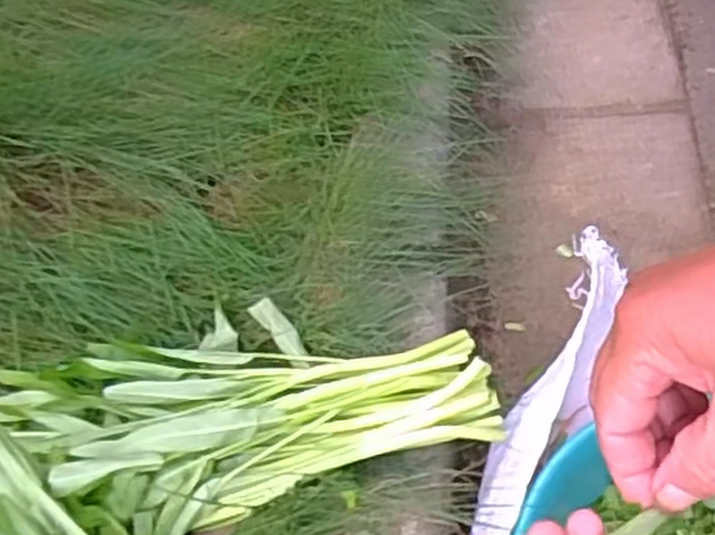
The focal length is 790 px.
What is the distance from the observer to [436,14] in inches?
30.45

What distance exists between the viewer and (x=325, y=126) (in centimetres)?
72.5

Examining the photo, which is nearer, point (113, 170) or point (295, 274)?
point (295, 274)

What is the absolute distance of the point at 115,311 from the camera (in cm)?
73.5

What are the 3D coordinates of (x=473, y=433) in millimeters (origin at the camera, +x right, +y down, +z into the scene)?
(80, 110, 547)

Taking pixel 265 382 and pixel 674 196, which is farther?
pixel 674 196

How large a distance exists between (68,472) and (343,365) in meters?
0.175

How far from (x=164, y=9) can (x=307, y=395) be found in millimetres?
579

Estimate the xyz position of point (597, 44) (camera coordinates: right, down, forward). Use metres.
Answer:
(0.294, -0.274, 0.917)

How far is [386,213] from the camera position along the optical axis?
63.7 cm

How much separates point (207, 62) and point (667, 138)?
51.0 centimetres

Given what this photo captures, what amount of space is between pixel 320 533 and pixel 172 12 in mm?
655

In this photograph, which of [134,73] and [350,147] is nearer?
[350,147]

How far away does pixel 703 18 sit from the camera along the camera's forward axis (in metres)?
0.900

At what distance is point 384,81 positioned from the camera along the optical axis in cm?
71.5

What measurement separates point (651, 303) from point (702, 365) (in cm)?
2.6

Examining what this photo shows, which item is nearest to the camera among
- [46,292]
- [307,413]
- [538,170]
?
[307,413]

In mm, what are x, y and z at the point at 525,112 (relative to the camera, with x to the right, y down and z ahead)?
(193, -178, 879)

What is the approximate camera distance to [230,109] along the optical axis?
80.7 centimetres

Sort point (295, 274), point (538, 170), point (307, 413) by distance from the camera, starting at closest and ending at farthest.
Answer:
point (307, 413), point (295, 274), point (538, 170)

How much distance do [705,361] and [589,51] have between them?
748 millimetres

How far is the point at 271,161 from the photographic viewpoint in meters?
0.753

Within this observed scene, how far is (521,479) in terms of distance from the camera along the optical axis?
0.568 metres
